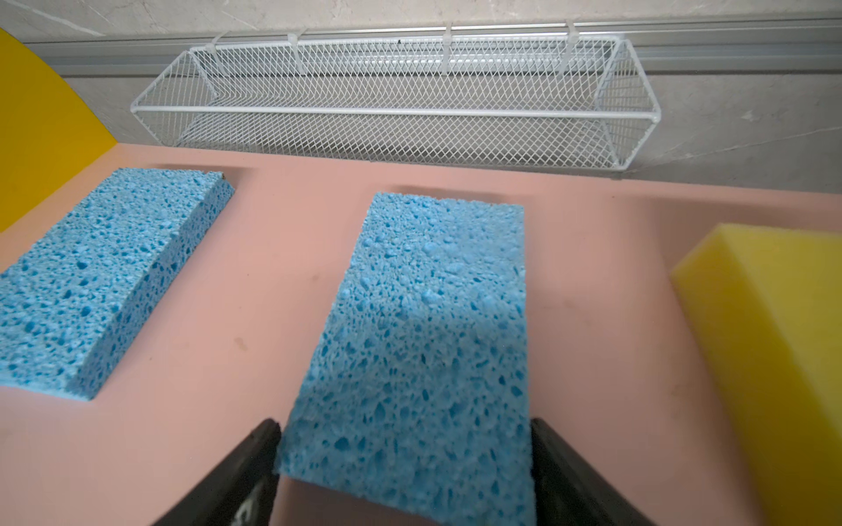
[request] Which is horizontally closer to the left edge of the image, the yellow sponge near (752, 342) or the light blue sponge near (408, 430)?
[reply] the light blue sponge
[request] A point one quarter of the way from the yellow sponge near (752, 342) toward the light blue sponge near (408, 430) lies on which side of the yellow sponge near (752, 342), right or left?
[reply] left
